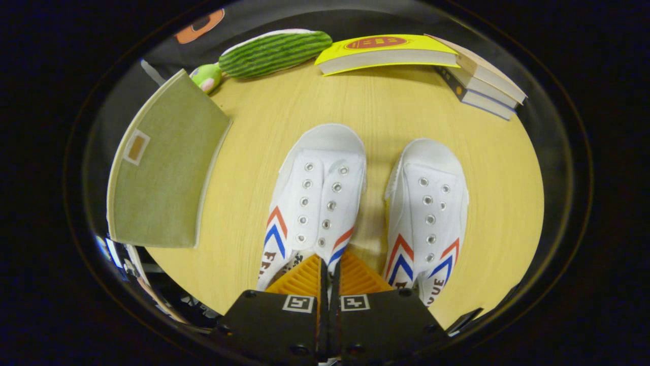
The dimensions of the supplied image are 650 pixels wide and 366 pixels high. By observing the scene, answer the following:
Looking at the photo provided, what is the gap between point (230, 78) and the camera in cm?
34.5

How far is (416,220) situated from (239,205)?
20.9 centimetres

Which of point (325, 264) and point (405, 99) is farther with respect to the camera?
point (405, 99)

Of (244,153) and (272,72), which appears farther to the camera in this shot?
(272,72)

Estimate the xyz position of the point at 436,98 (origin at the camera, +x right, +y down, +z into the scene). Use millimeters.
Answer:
(185, -172, 195)

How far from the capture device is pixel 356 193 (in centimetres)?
14.3

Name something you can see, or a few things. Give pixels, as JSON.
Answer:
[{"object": "green plush toy", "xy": [273, 51]}, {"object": "storage box", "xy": [162, 168]}]

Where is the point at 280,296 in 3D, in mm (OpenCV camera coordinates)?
(-26, 68, 64)

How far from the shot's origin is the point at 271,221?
0.150 metres

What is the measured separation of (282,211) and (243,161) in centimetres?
12.6

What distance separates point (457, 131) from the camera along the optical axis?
170mm

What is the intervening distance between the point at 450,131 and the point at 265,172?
0.873 ft

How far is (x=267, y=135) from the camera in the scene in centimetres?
22.2

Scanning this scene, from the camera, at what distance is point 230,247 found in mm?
181

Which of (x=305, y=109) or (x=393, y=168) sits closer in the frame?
(x=393, y=168)

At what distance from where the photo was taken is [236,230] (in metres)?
0.188

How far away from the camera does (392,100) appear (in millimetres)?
205

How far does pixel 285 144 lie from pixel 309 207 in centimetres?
11.4
